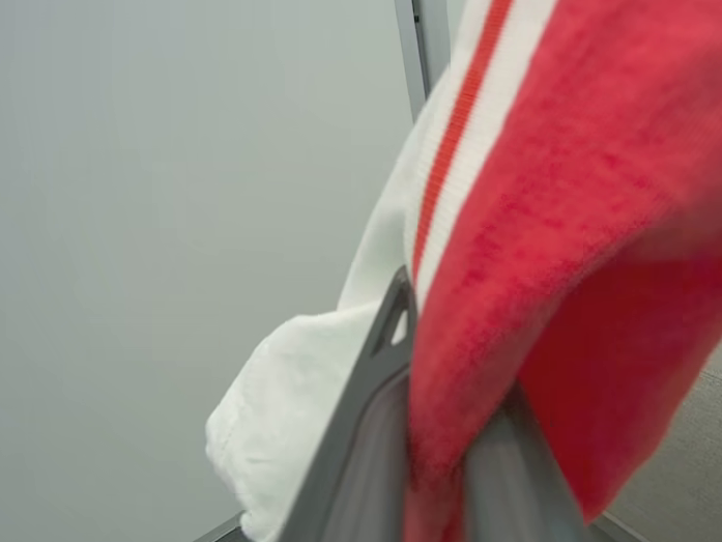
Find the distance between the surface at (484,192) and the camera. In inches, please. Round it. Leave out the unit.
3
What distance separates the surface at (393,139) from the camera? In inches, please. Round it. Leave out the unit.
27
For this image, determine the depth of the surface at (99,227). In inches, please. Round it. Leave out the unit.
21
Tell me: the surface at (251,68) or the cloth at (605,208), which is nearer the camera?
cloth at (605,208)
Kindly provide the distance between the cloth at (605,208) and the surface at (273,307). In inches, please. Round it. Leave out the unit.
25
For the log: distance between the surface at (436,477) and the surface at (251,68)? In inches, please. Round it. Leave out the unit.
23
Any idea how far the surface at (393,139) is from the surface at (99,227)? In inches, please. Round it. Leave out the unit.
15
